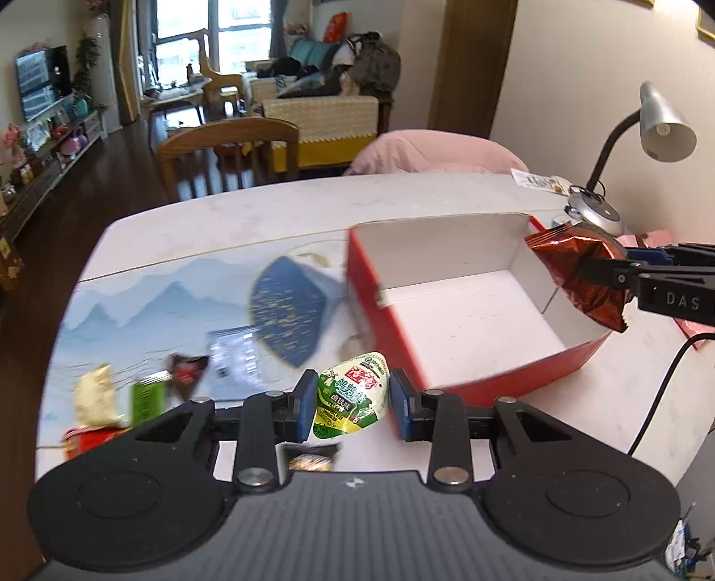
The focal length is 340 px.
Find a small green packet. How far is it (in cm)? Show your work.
Position in the image: (353, 388)
Edge pixels: (340, 363), (359, 430)
Apparent size = sqrt((359 - 340)^2 + (430 - 363)^2) = 70 px
True size ≈ 3.2 cm
Depth = focal length * true size / apparent size = 340 * 3.2 / 70 = 15.5 cm
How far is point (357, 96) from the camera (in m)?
1.816
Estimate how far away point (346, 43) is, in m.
1.827
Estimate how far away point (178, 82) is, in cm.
316.2
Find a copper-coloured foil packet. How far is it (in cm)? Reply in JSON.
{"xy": [562, 246], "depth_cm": 20.5}
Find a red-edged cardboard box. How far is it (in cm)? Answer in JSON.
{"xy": [452, 297], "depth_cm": 45.3}
